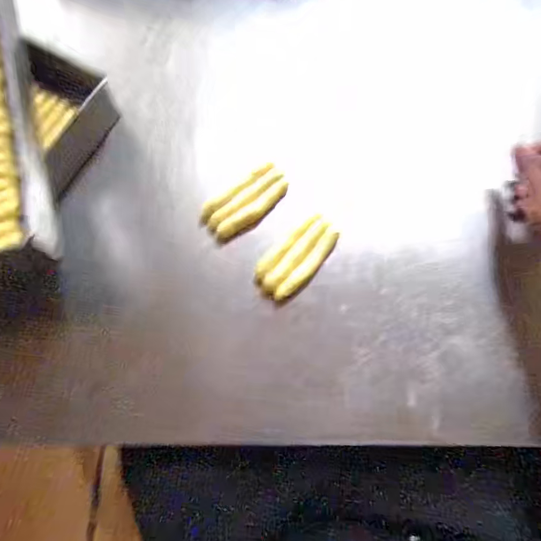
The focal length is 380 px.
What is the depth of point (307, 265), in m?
0.41
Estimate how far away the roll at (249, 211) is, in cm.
43.3
